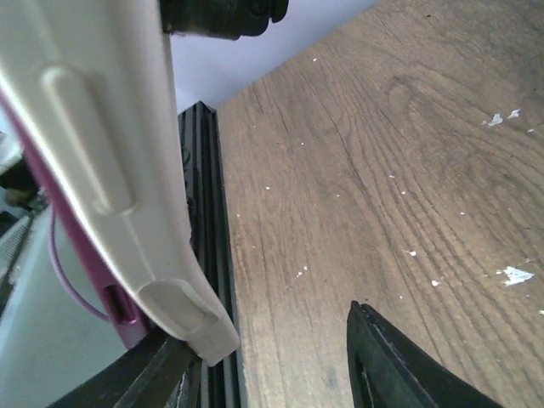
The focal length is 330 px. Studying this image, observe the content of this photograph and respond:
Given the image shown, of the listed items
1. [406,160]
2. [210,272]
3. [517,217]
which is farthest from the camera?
[210,272]

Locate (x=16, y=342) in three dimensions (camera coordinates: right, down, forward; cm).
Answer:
(-44.7, 24.3, 57.9)

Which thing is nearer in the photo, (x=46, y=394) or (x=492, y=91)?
(x=492, y=91)

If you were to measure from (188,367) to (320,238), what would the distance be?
29.6 centimetres

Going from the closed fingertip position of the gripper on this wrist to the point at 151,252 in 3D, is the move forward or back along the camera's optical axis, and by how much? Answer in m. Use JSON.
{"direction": "back", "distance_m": 0.045}

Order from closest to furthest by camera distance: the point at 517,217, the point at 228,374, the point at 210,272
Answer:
the point at 517,217, the point at 228,374, the point at 210,272

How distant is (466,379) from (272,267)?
0.206 meters

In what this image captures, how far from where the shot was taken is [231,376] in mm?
335

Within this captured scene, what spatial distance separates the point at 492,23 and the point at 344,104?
0.645ft

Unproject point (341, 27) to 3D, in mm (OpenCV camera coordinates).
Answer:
(124, -308, 575)

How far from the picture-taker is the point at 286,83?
0.571 meters

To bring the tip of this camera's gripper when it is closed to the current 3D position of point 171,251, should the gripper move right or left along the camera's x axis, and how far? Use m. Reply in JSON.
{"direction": "left", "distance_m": 0.017}

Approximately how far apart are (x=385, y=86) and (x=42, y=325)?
2.191 ft

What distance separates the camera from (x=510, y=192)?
289 mm

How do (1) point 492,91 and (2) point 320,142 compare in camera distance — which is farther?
(2) point 320,142

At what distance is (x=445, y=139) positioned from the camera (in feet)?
1.147

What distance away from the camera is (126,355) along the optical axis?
0.203ft

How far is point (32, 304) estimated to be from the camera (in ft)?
2.033

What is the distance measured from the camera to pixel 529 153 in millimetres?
298

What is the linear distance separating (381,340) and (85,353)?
0.524 metres

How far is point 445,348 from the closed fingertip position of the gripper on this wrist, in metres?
0.221

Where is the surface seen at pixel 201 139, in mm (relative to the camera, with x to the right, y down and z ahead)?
(-130, -120, 621)

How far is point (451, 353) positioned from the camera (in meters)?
0.250

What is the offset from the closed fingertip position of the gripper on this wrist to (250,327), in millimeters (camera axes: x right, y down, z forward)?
(-23, 98, 258)

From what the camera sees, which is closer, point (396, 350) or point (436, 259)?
point (396, 350)

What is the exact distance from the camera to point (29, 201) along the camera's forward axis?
1.540 m

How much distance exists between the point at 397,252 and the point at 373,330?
0.260 m
